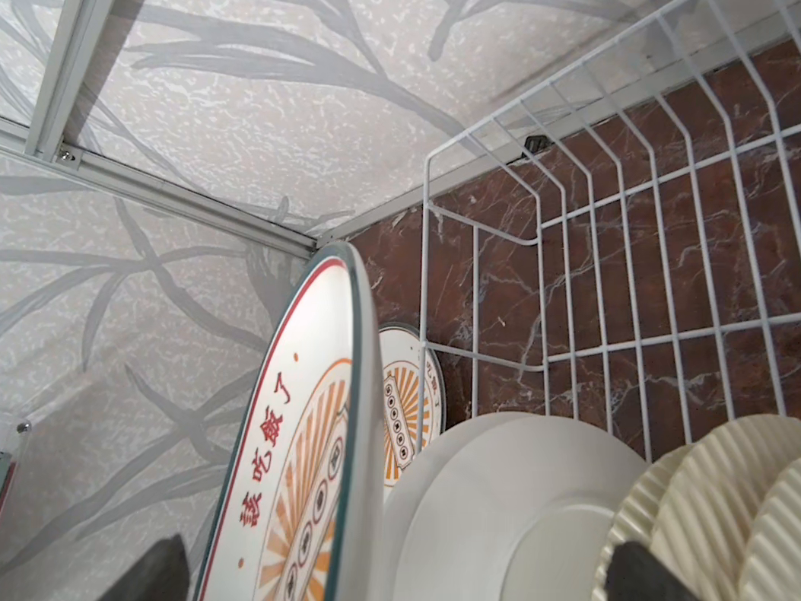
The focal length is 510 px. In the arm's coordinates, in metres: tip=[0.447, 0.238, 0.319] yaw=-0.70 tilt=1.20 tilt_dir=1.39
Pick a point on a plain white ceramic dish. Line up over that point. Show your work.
Plain white ceramic dish: at (401, 505)
Where the gripper would land: (395, 562)
Error right in the image ≈ -0.155 m
Error up in the image ≈ 0.025 m
Image right, in the arm's axes = (cos(yaw), sin(yaw)) = (cos(-0.70), sin(-0.70)) = (0.765, -0.644)
Image up, in the arm's axes = (-sin(yaw), cos(yaw)) = (0.644, 0.765)
Move = error right * image right + error up * image up = -0.155 * (0.765, -0.644) + 0.025 * (0.644, 0.765) = (-0.102, 0.119) m
New position = tip + move = (0.447, 0.238) + (-0.102, 0.119) = (0.345, 0.357) m
Distance to move = sqrt((-0.102)^2 + 0.119^2) = 0.157 m
Already lined up (within 0.02 m)? 0.157 >= 0.02, so no
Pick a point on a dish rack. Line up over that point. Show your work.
Dish rack: at (649, 211)
Where the gripper would land: (395, 562)
Error right in the image ≈ -0.055 m, ignoring height (the point only appears right of the landing spot because of the viewpoint)
Error up in the image ≈ 0.228 m
Image right, in the arm's axes = (cos(yaw), sin(yaw)) = (cos(-0.70), sin(-0.70)) = (0.765, -0.644)
Image up, in the arm's axes = (-sin(yaw), cos(yaw)) = (0.644, 0.765)
Move = error right * image right + error up * image up = -0.055 * (0.765, -0.644) + 0.228 * (0.644, 0.765) = (0.105, 0.210) m
New position = tip + move = (0.447, 0.238) + (0.105, 0.210) = (0.552, 0.448) m
Distance to move = sqrt(0.105^2 + 0.210^2) = 0.235 m
Already lined up (within 0.02 m)? 0.235 >= 0.02, so no
